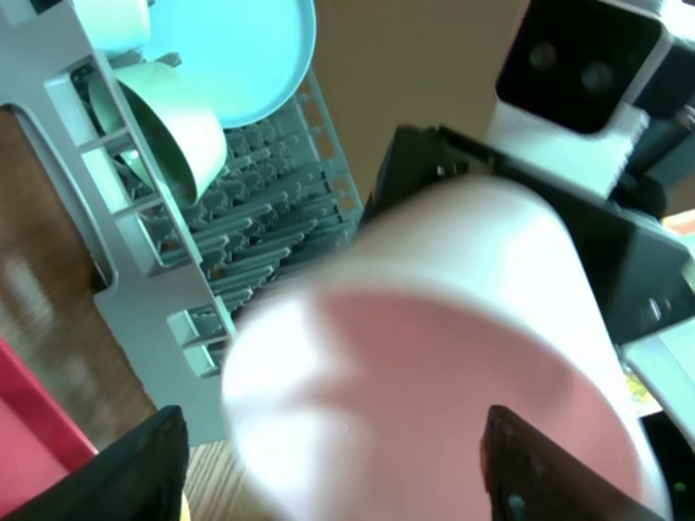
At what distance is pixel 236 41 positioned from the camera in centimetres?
43.8

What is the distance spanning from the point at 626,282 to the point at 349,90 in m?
0.722

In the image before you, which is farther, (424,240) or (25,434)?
(25,434)

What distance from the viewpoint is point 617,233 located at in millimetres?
158

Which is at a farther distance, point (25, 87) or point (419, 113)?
point (419, 113)

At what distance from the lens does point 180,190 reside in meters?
0.359

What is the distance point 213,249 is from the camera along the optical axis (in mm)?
502

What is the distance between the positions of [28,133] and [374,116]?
563mm

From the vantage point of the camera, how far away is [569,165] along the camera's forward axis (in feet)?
0.557

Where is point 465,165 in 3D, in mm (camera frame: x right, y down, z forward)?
(44, -36, 178)

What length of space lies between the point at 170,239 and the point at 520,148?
264mm

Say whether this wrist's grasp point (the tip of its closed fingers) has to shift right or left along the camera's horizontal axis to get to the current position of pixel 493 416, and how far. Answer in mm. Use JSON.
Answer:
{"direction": "right", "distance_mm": 30}

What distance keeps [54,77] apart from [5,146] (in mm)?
68

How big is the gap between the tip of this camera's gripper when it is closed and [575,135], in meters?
0.132

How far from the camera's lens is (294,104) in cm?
73.4

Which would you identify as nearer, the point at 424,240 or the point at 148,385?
the point at 424,240

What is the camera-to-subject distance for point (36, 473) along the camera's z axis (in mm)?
294

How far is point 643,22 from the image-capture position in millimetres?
136

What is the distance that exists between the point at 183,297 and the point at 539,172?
0.272 metres

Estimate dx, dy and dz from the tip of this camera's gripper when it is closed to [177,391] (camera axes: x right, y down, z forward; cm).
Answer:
(-13.8, 7.4, 28.9)

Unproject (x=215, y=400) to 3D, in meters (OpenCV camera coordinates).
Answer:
(-0.109, 0.114, 0.382)

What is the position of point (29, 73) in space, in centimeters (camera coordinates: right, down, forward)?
(-21.5, -12.7, 31.1)

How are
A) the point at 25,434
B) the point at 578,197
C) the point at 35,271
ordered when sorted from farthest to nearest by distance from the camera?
the point at 35,271, the point at 25,434, the point at 578,197

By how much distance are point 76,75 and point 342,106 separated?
54.2 centimetres

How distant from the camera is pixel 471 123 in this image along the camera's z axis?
78.7 centimetres

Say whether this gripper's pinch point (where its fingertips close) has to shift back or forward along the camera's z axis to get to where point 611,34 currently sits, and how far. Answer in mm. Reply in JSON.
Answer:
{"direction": "forward", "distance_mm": 46}

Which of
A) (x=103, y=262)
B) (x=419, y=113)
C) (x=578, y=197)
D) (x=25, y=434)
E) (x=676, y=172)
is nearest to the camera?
(x=578, y=197)
